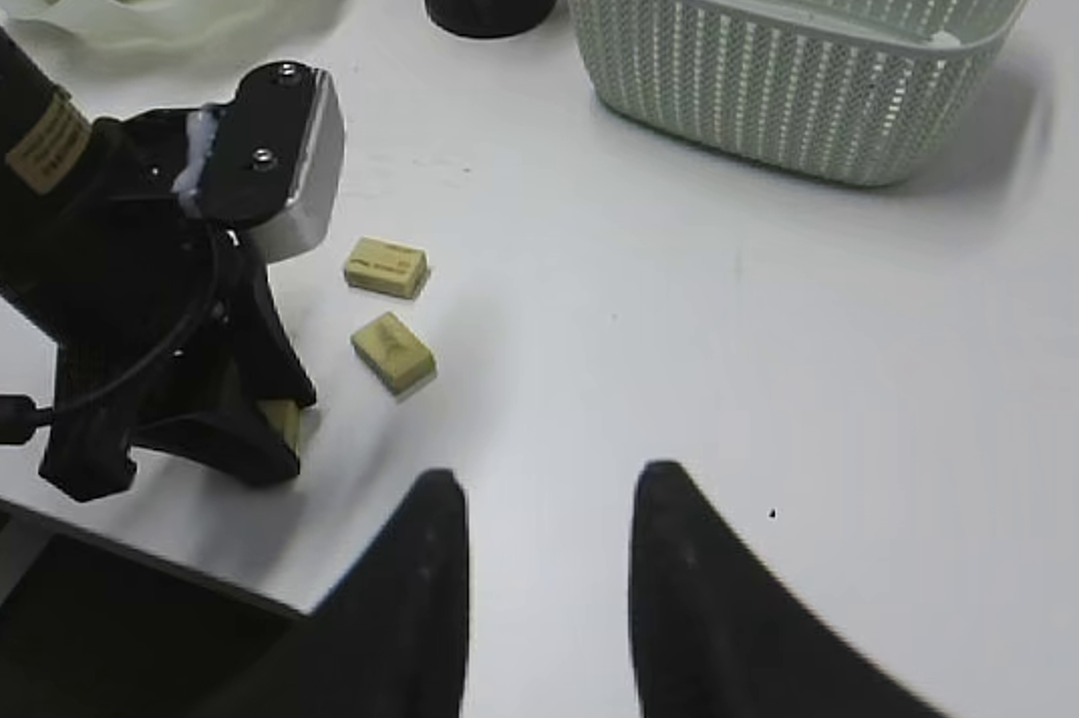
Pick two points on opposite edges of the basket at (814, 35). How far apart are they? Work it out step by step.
True size ≈ 18.5 cm
Opposite edges: (578, 40), (1003, 40)
Size in pixels = 1003 − 578 = 425 px
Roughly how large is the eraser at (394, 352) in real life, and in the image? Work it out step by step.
True size ≈ 3.2 cm
Opposite edges: (370, 325), (419, 381)
Size in pixels = √((419 − 370)² + (381 − 325)²) = 74 px
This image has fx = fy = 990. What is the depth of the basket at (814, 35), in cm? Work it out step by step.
Distance = focal length × true size ÷ size in pixels = 990 × 18.5 ÷ 425 = 43.1 cm
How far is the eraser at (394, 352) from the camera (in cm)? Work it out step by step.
Distance = focal length × true size ÷ size in pixels = 990 × 3.2 ÷ 74 = 42.8 cm
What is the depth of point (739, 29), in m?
0.409
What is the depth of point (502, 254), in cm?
44.7
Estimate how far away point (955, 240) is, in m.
0.442
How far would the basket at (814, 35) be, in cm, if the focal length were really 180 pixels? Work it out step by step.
Distance = focal length × true size ÷ size in pixels = 180 × 18.5 ÷ 425 = 7.8 cm
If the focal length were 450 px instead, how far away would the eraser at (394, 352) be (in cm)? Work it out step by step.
Distance = focal length × true size ÷ size in pixels = 450 × 3.2 ÷ 74 = 19.5 cm
